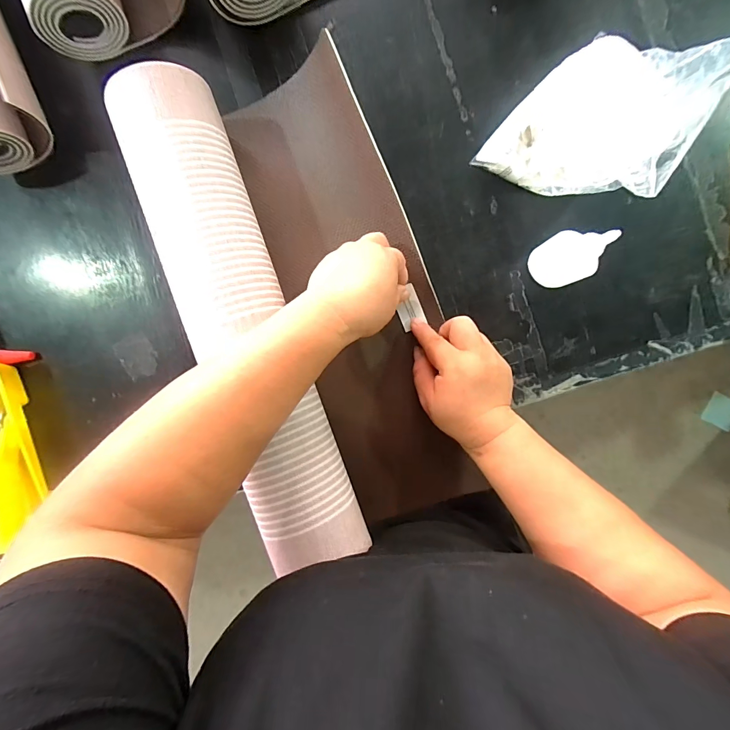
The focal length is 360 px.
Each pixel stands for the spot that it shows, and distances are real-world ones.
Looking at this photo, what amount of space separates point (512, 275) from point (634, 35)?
0.895 feet

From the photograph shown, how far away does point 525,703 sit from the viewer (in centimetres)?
16.8

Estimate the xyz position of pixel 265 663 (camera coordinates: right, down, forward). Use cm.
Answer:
(-5.0, 14.9, 18.2)

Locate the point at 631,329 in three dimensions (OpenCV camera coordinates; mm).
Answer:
(284, -38, 387)

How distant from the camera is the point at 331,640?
0.619ft

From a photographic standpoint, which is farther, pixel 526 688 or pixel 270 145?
pixel 270 145

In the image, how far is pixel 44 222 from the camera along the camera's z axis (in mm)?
430

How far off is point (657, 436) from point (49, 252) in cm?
164.2

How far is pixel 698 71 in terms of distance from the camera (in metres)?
0.30

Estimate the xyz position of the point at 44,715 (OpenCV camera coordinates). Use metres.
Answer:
(-0.119, 0.130, 0.134)

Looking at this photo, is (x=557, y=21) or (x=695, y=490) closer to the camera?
(x=557, y=21)

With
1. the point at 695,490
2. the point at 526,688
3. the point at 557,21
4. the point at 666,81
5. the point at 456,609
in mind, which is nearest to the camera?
the point at 526,688

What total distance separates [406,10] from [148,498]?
1.707 feet

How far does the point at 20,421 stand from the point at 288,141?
0.44 m

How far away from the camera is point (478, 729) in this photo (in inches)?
6.44

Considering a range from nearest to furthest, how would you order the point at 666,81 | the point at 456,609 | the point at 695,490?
1. the point at 456,609
2. the point at 666,81
3. the point at 695,490

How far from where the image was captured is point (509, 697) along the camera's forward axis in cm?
17.0

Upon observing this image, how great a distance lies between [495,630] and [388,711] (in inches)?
2.95

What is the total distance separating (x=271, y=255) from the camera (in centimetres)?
37.4

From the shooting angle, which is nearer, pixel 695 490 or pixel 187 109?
pixel 187 109

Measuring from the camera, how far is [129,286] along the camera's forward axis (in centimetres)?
42.1

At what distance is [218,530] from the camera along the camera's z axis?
42.8cm

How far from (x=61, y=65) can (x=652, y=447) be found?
66.39 inches
